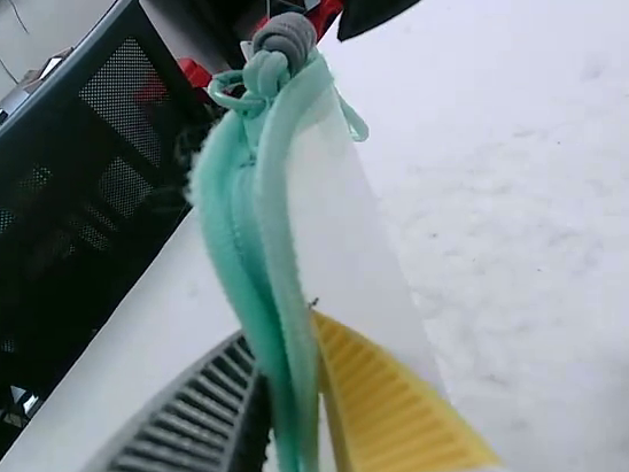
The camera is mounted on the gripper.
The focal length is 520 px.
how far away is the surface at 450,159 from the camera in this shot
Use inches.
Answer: 16.3 in
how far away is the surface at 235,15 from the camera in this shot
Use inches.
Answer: 79.1 in
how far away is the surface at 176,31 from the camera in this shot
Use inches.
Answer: 80.6 in
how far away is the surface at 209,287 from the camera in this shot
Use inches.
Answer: 19.7 in
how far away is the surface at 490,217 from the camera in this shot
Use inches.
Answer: 13.9 in
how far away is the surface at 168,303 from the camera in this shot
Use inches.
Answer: 20.7 in
